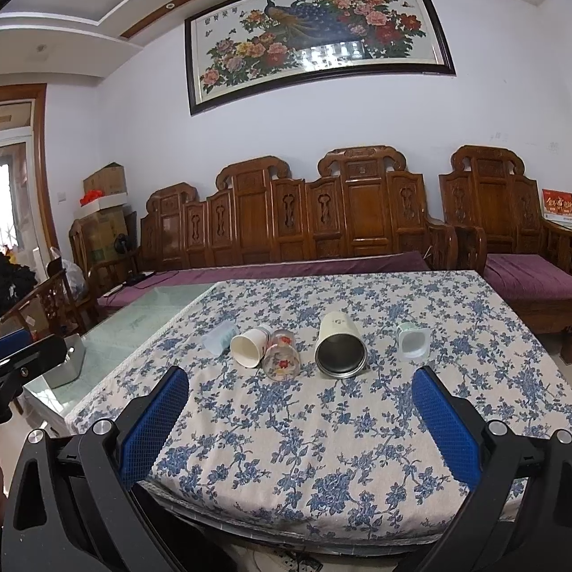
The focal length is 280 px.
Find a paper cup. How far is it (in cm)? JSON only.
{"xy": [250, 348], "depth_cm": 52.3}
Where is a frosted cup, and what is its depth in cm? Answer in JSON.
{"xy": [218, 339], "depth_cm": 61.9}
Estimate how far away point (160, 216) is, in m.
1.89
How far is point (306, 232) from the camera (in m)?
1.61
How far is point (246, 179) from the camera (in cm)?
164.6
